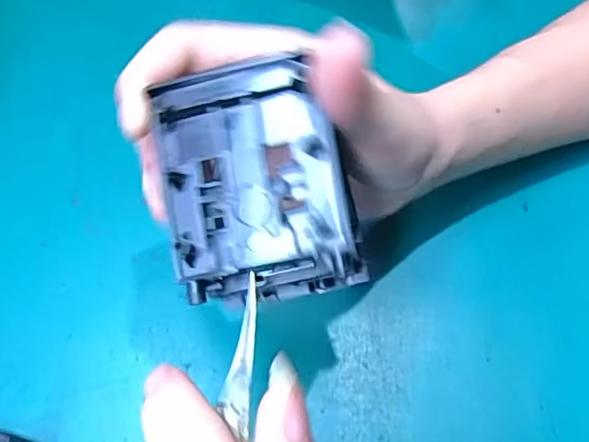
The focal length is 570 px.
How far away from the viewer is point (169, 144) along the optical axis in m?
0.182

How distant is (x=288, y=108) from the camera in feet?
0.580

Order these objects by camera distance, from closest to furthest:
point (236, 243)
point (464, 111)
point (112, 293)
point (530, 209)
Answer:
point (236, 243) → point (464, 111) → point (112, 293) → point (530, 209)

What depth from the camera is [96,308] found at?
277 millimetres

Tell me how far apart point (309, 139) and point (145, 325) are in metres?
0.146

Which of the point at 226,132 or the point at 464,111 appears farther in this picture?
the point at 464,111

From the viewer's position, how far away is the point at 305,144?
0.174 metres

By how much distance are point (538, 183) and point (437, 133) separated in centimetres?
11.8

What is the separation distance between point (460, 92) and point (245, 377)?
0.176 metres

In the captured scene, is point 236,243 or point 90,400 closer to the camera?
point 236,243

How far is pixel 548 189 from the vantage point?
0.322 meters

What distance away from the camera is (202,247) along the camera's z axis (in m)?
0.176

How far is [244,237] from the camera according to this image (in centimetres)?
16.8

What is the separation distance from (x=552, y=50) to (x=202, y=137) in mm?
207

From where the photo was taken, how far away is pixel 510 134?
0.900 ft

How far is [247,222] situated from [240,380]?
0.154 ft

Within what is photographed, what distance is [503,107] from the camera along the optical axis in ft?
0.870

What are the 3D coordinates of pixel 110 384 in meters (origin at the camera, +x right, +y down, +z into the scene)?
(-0.084, 0.075, 0.261)

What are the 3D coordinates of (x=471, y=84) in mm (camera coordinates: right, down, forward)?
(83, -64, 268)

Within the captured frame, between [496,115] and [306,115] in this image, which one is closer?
[306,115]

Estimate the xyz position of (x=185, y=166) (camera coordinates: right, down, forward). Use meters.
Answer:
(-0.034, -0.017, 0.179)

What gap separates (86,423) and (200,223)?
0.134m

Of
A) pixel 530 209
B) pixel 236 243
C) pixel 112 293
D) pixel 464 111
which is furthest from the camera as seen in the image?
pixel 530 209
